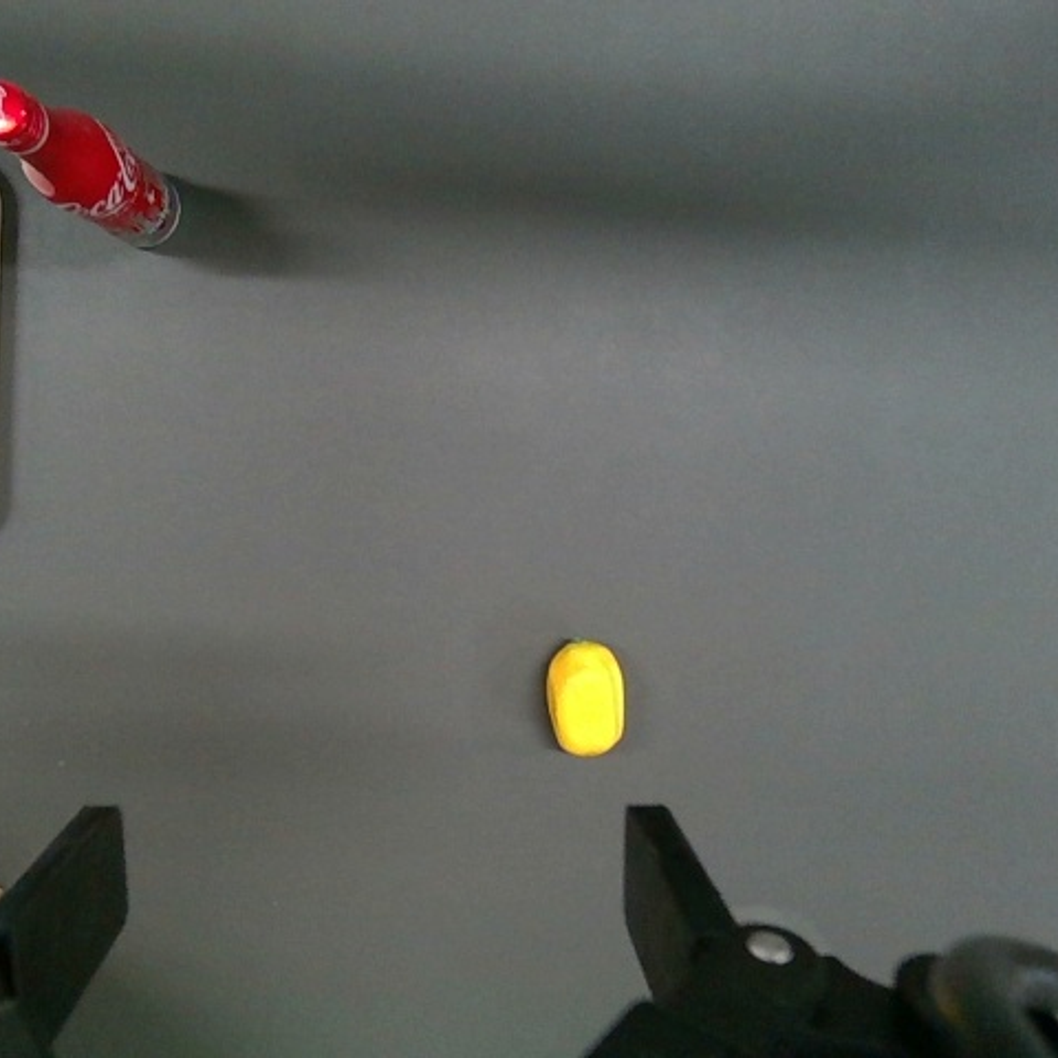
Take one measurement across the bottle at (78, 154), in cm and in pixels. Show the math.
Physical size ≈ 5.0 cm
Endpoints: (53, 202), (96, 120)
Size in pixels = √((96 - 53)² + (202 - 120)²) = 93 px
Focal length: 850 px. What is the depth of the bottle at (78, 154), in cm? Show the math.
Depth = focal length · physical size / size in pixels = 850 · 5.0 / 93 = 45.7 cm
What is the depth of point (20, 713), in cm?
61.4
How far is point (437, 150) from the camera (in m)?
0.563
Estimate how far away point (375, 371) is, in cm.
58.1
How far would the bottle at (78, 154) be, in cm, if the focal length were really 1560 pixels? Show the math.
Depth = focal length · physical size / size in pixels = 1560 · 5.0 / 93 = 83.9 cm
